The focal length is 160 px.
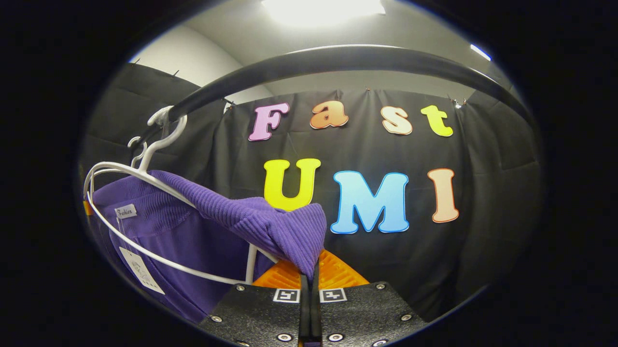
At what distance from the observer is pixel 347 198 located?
2.120ft

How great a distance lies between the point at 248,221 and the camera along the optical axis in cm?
10.7

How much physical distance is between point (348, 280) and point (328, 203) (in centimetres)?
59.2

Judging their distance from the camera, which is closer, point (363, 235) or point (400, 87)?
point (363, 235)

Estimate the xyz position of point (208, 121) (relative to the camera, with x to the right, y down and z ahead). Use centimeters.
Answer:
(-85.6, -53.2, 101.8)

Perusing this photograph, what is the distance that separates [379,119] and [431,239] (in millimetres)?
738

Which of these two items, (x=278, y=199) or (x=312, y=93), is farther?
(x=312, y=93)

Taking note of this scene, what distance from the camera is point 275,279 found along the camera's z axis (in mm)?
81

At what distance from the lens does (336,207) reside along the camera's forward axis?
649 millimetres

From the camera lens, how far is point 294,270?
0.313 ft

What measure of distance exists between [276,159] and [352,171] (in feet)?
1.345

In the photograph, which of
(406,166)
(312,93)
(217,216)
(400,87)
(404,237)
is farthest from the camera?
(400,87)

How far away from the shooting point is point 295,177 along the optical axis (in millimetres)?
755

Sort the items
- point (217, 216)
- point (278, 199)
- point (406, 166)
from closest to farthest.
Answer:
point (217, 216) < point (406, 166) < point (278, 199)

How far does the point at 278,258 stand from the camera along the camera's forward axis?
110 mm

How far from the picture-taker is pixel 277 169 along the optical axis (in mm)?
809

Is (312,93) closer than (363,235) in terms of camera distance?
No

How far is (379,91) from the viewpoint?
0.796 meters

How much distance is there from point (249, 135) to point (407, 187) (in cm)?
96.8

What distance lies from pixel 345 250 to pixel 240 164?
80.8cm

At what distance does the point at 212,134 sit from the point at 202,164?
29.1 centimetres

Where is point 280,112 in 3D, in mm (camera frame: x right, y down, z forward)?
(-197, -490, 929)

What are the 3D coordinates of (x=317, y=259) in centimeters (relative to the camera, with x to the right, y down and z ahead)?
(0.5, 7.3, 10.6)
